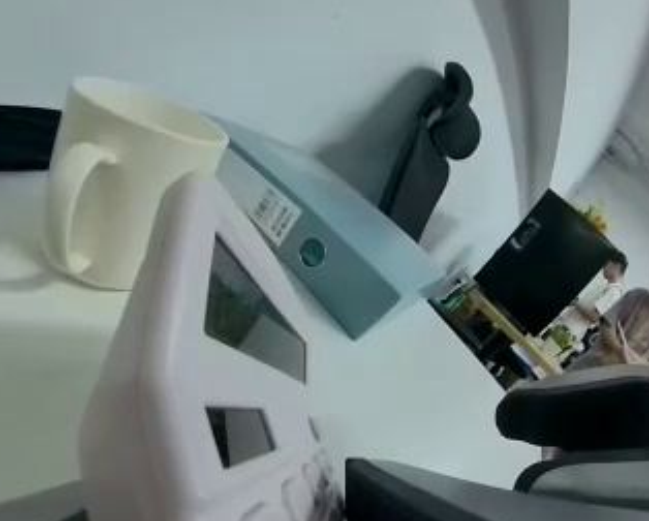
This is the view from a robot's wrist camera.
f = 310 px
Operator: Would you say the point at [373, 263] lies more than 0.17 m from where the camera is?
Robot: Yes.
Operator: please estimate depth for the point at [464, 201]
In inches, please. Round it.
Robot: Estimated at 66 in.
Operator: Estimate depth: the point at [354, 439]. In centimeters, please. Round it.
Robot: I'd estimate 18 cm.
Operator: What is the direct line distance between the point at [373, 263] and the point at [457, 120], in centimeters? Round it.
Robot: It's about 68 cm.
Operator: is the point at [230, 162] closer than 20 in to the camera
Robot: Yes.
